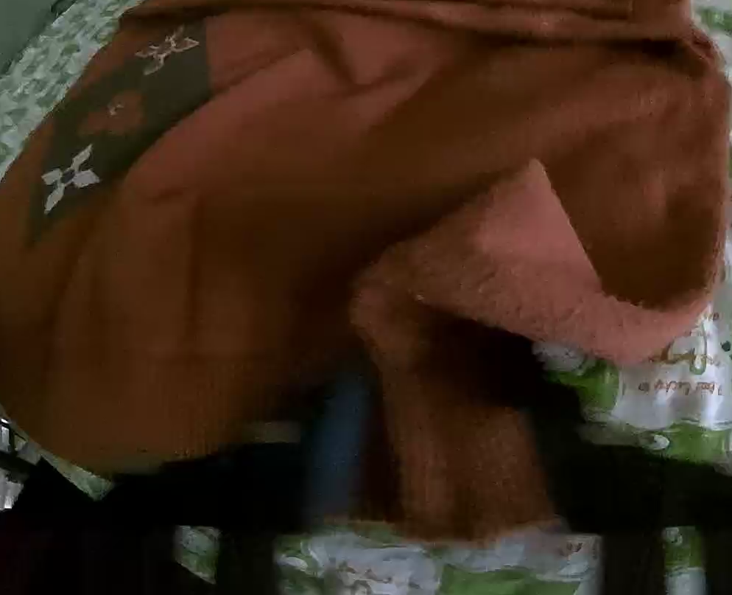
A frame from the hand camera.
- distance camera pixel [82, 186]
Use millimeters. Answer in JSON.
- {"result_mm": 238}
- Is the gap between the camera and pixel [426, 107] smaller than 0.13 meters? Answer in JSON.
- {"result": false}
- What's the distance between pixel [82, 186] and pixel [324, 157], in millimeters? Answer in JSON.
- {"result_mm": 162}
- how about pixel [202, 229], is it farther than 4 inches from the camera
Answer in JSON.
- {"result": true}
